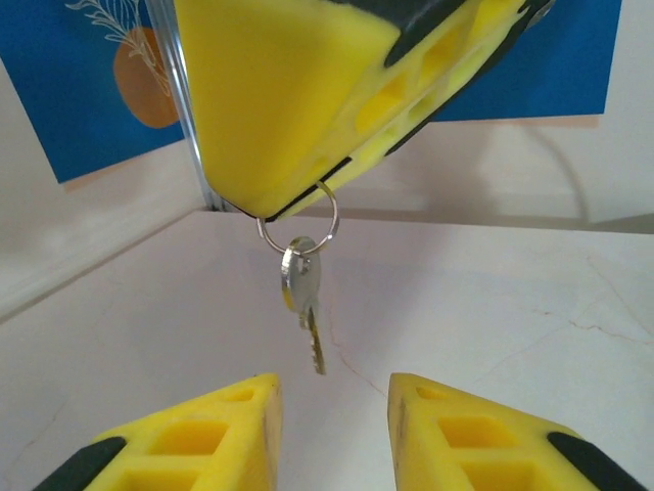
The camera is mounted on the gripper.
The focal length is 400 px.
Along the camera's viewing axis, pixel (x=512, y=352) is 32.9cm out.
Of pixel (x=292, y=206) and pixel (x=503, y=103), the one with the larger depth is pixel (x=503, y=103).
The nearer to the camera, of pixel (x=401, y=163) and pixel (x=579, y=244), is pixel (x=579, y=244).
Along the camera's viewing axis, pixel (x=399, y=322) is 38.4cm out.
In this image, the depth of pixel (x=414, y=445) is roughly 6.7cm.
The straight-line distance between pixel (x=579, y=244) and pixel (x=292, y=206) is 48.4cm.
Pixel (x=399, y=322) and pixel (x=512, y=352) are 10.2cm apart.
